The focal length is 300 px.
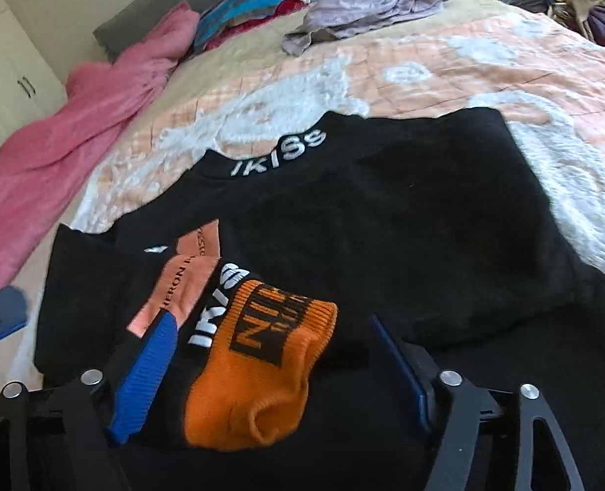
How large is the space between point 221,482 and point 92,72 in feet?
5.509

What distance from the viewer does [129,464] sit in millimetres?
116

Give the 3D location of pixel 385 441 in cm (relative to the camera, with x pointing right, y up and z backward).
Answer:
(3.6, -8.0, -10.3)

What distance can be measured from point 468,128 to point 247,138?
250mm

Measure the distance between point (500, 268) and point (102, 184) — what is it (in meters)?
0.600

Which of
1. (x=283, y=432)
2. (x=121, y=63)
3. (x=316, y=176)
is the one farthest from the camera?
(x=121, y=63)

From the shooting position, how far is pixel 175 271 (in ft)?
0.624

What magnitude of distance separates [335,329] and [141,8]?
2.361 metres

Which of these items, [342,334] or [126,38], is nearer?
[342,334]

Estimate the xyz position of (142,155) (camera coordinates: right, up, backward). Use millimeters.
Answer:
(-286, 164, -476)

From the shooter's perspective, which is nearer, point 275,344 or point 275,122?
point 275,344

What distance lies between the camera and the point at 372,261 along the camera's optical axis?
0.159m

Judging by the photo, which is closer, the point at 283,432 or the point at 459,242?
the point at 283,432

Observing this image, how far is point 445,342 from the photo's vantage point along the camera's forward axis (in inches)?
4.74

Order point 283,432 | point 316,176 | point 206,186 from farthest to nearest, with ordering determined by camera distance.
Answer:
1. point 206,186
2. point 316,176
3. point 283,432

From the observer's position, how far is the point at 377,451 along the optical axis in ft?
0.330

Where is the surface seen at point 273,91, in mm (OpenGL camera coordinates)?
(-41, 234, -419)

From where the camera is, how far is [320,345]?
0.129 m

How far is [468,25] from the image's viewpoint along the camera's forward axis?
0.378m

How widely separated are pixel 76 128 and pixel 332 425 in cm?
93.3

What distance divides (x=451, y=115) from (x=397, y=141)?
5.5cm

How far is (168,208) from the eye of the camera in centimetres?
26.8

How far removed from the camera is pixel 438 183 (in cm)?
17.1
